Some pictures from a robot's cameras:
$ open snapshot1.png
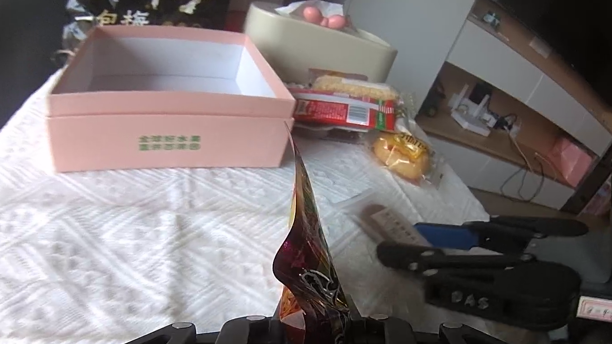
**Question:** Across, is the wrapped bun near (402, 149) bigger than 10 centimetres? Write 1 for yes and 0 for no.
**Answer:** 0

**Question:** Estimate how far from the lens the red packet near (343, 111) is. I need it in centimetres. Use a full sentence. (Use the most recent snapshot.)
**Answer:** Along the camera's viewing axis, the red packet near (343, 111) is 33.7 centimetres out.

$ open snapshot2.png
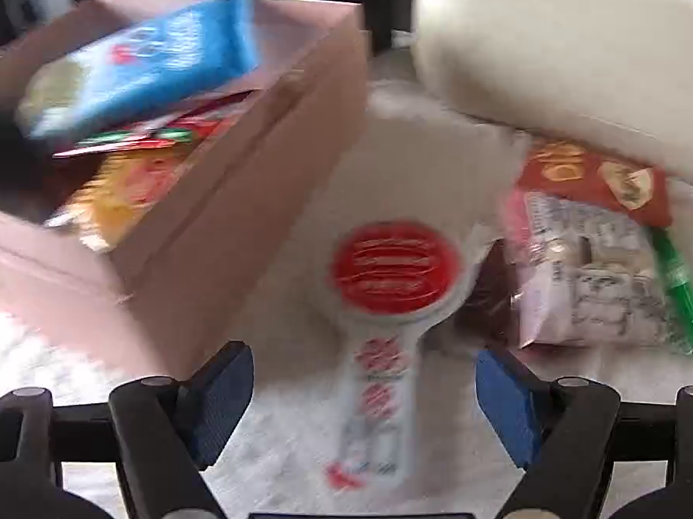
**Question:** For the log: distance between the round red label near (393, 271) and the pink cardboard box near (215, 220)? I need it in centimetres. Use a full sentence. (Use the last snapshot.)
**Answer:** The real-world distance between the round red label near (393, 271) and the pink cardboard box near (215, 220) is approximately 6.6 centimetres.

